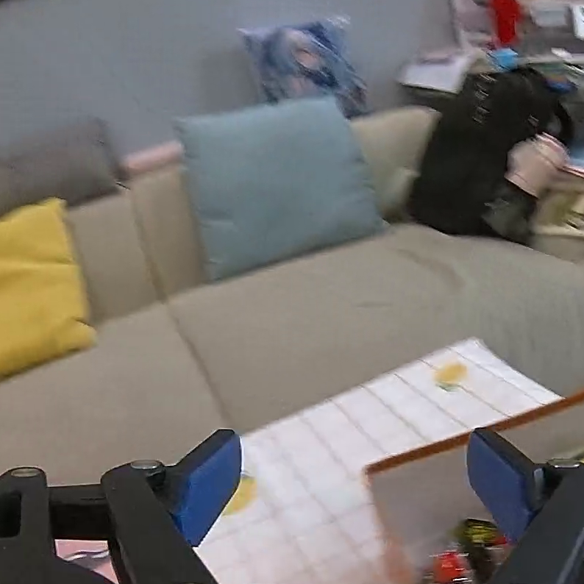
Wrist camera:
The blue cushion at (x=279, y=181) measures 43 centimetres across.
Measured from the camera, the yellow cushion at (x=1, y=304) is 97 centimetres away.
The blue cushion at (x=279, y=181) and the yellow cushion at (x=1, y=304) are 69 centimetres apart.
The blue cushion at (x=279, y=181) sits 126 centimetres from the camera.
